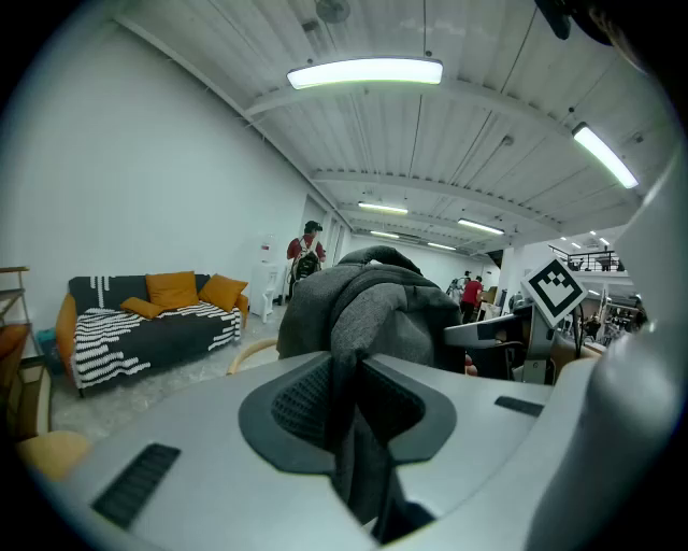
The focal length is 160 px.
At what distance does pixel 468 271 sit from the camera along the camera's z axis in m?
6.146

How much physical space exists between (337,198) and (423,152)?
3451 millimetres

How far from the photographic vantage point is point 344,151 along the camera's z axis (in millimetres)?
2563

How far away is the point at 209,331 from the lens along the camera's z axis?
128.3 cm

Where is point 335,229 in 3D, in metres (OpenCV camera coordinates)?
(-0.439, -1.789, 6.490)

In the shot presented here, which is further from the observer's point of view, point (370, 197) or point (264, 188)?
point (370, 197)

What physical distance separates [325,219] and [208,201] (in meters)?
4.310

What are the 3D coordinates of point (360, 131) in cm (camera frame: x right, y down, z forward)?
(20.9, -213.5, 199.2)

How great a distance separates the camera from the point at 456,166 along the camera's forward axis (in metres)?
2.153

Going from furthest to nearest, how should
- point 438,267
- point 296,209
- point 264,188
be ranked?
point 438,267, point 296,209, point 264,188

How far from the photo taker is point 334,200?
5155mm

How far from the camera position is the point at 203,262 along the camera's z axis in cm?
171.5

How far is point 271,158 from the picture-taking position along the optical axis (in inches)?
93.66

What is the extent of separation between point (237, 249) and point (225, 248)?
22.3 cm

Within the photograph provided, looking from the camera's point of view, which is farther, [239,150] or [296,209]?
[296,209]

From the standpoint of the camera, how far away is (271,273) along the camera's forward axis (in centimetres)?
266.6

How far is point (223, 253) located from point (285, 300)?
200.6cm
